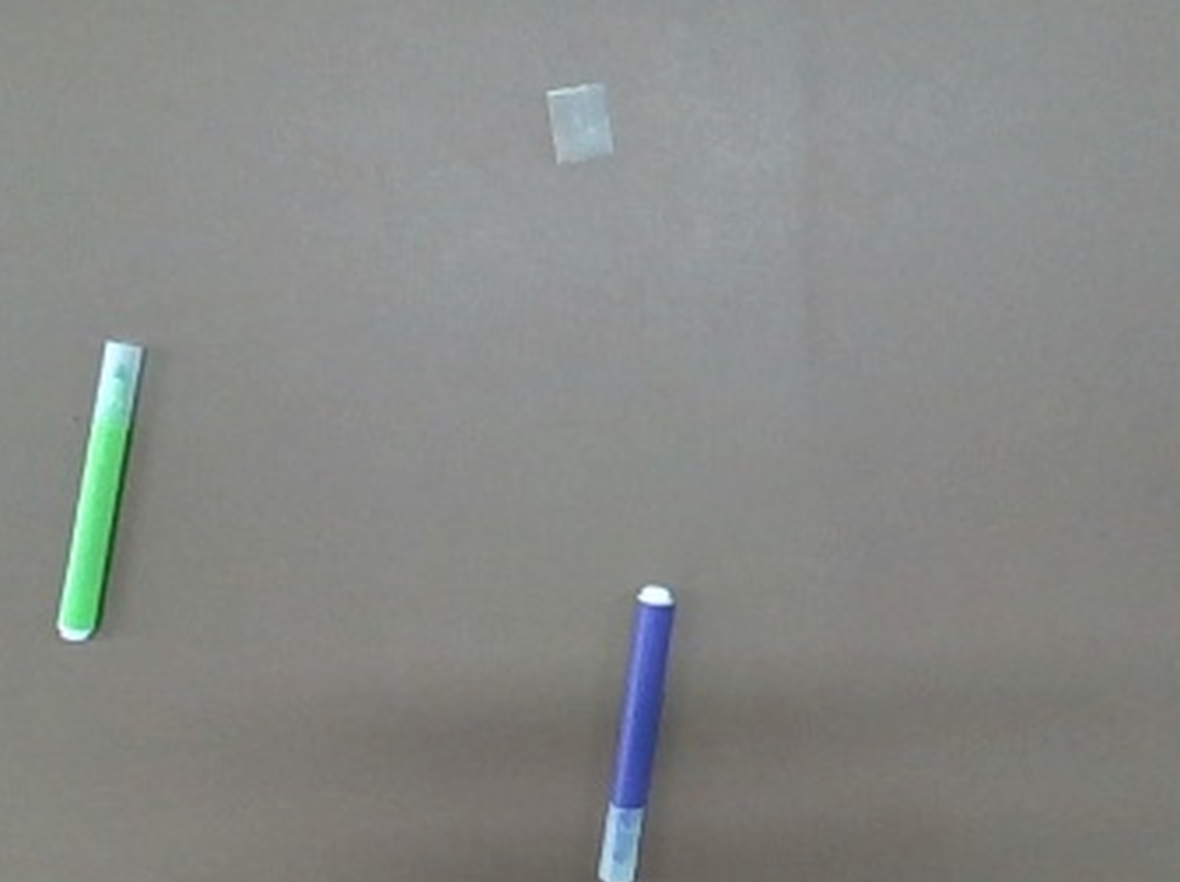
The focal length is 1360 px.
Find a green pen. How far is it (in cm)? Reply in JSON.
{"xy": [103, 488], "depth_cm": 58.3}
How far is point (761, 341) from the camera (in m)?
0.561
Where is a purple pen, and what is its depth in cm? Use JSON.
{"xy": [639, 733], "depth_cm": 57.4}
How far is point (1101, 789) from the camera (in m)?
0.573
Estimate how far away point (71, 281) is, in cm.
57.6
